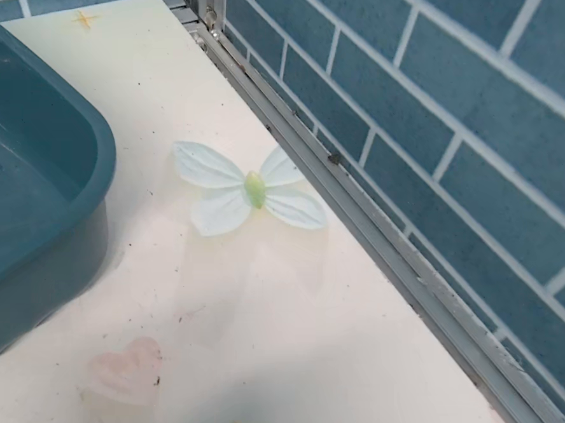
### How far does the camera sit from the point at (97, 129)?
[a] 15.6 inches
[b] 10.9 inches
[c] 7.6 inches
[c]

### Need depth of the point at (466, 306) from the camera.
[a] 25.2 inches
[b] 6.3 inches
[c] 12.6 inches
[c]

### Determine whether the point at (555, 310) is located at a distance greater than 5 inches from the camera.
[a] No
[b] Yes
[b]

### Any idea how far the point at (97, 129) is from the point at (304, 103)?
[a] 10.1 inches
[b] 3.0 inches
[c] 5.5 inches
[a]

### I'd like to know the distance between the point at (555, 310) and the point at (429, 179).
[a] 4.2 inches
[b] 2.2 inches
[a]

### closest to cam between the point at (371, 292) and the point at (429, 179)?
[a] the point at (371, 292)
[b] the point at (429, 179)
[a]

### From the camera, how far is the point at (452, 258)?
[a] 24.5 inches
[b] 12.8 inches
[b]

### Depth to the point at (304, 103), please.
[a] 10.4 inches
[b] 42.2 inches
[c] 16.6 inches
[d] 26.5 inches
[c]

